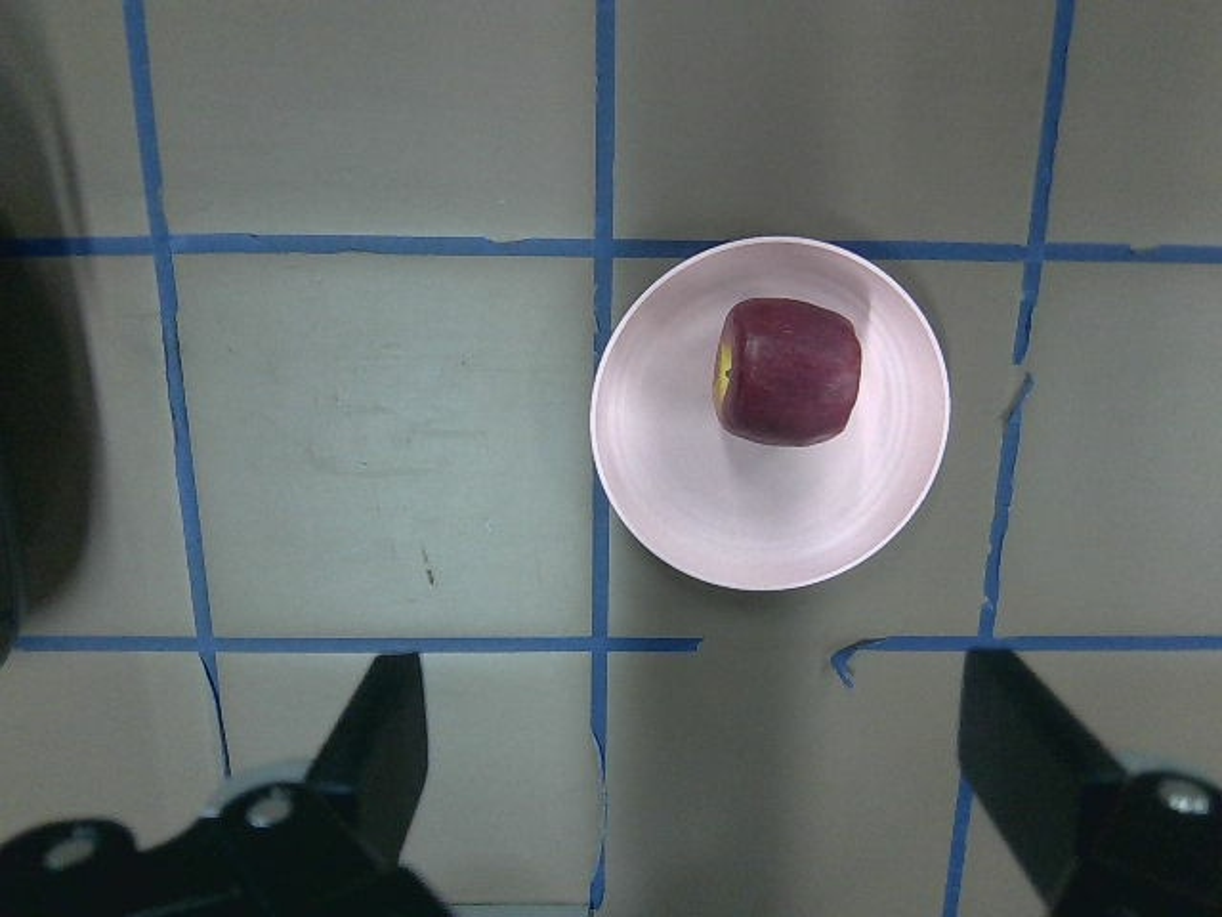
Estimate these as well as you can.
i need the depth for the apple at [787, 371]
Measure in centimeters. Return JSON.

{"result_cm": 43}

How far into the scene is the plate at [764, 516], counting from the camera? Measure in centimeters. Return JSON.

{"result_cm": 53}

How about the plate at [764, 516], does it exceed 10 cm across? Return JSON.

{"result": true}

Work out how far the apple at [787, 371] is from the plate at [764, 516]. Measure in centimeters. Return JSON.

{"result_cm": 12}

